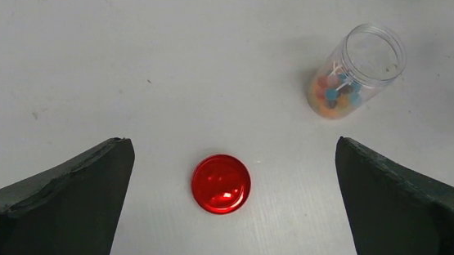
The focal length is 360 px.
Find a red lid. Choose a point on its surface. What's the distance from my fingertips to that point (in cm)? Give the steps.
Where the fingertips would meet: at (231, 146), depth ~ 14.9 cm
Red lid: at (222, 176), depth ~ 39.4 cm
Ahead = object depth - fingertip depth = 39.4 - 14.9 = 24.5 cm
Right of the fingertips ~ -1.3 cm
Down from the fingertips ~ 6.4 cm
Distance = sqrt(ahead**2 + right**2 + down**2) = sqrt(24.5**2 + (-1.3)**2 + 6.4**2) = 25.4 cm
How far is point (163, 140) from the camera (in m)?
0.41
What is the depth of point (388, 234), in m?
0.10
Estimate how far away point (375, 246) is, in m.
0.11
